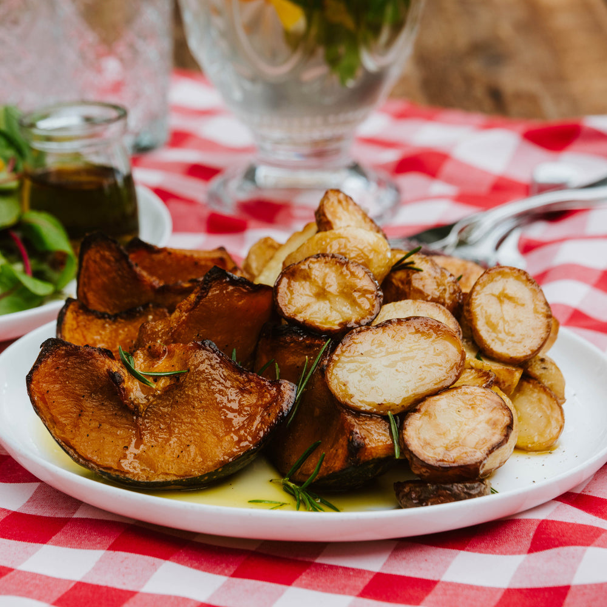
1. Pixel column 121, row 167 and the rosemary sprig at column 305, row 380: which is further from the camera? Reply in plain English.
Pixel column 121, row 167 is deeper.
2. Going by depth from the camera, is the glass jar of olive oil at column 81, row 169 the nearer one relative to pixel column 392, row 146? Answer yes or no.
yes
3. Camera-to-pixel column 252, row 101 range? Reply in plain English.
I'd say 688 mm.
4. what depth is the jar rim at column 74, row 120 at
Reply in plain English.
I'd estimate 619 mm.
